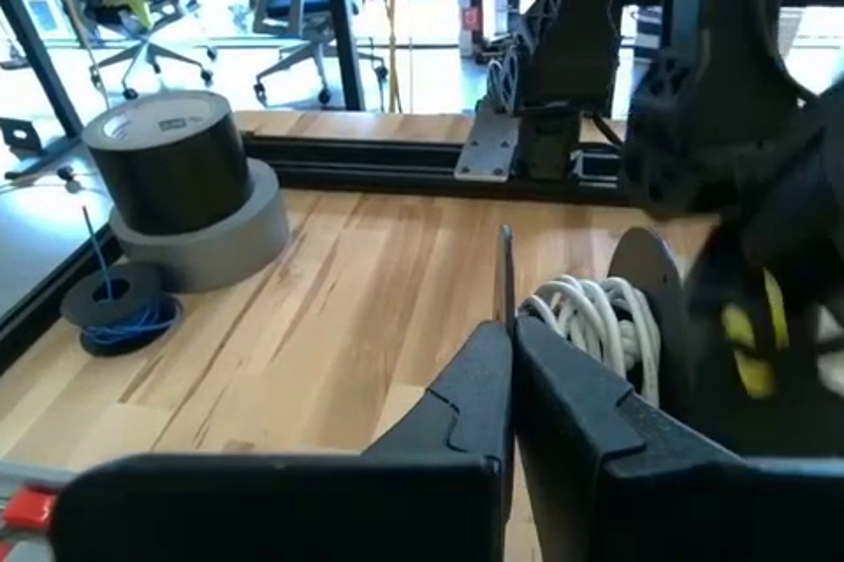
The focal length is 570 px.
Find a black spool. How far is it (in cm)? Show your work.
Location: (162, 141)
Endpoints: (106, 184), (239, 140)
Span in pixels = sqrt((239 - 106)^2 + (184 - 140)^2) = 140 px
True span: about 10.1 cm
Depth = focal length * true span / span in pixels = 570 * 10.1 / 140 = 41.1 cm
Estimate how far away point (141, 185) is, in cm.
41.1
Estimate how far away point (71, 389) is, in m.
0.383
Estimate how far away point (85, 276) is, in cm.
46.0
